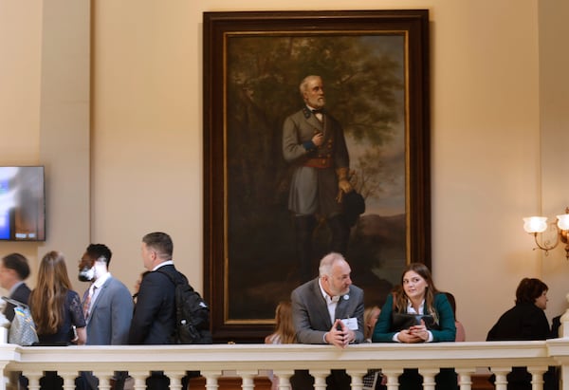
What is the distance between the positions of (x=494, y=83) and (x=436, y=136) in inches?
34.6

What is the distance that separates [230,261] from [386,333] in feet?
16.5

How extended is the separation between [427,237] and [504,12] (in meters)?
2.68

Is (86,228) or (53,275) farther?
(86,228)

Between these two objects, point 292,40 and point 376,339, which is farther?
point 292,40

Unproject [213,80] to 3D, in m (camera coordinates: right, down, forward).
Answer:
(-0.78, -1.27, 12.45)

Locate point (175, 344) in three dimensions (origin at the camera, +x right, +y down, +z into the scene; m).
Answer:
(-0.72, 0.99, 7.42)

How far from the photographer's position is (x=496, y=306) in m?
12.3

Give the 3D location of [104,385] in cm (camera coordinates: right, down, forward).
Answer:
(-113, 120, 709)

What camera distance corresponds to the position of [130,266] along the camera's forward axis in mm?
12391

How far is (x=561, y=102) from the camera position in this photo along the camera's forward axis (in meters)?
12.3

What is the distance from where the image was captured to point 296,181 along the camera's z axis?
40.8 feet

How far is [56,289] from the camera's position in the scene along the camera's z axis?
25.4 feet

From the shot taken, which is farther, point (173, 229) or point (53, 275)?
point (173, 229)

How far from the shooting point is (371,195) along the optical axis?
40.7 feet

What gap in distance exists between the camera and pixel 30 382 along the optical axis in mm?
7109

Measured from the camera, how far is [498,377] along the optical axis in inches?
276

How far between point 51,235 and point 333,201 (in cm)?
310

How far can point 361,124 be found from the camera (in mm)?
12500

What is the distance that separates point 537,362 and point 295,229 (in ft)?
18.6

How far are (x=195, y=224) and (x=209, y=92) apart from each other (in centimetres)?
146
